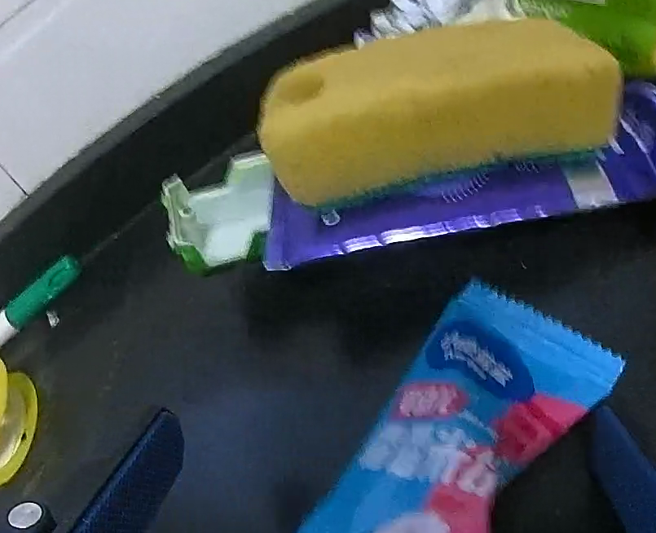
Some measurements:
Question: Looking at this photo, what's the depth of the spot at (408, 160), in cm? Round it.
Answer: 13

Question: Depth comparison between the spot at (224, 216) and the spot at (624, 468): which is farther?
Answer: spot at (224, 216)

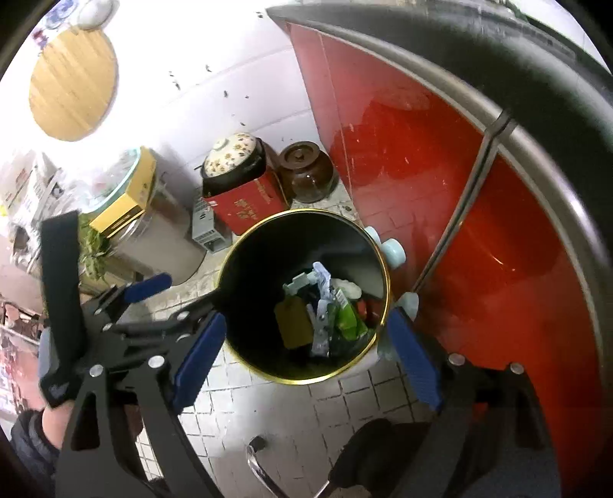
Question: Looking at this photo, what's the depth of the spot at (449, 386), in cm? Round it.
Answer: 6

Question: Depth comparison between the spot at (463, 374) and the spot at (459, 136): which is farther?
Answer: spot at (459, 136)

